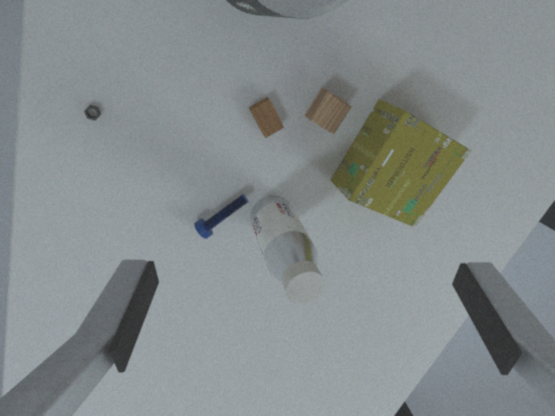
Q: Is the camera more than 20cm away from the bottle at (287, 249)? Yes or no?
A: yes
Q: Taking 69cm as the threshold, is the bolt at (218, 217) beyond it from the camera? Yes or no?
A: no
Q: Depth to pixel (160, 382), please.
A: 42.4cm
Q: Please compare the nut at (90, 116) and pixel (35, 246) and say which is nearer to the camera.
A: the nut at (90, 116)
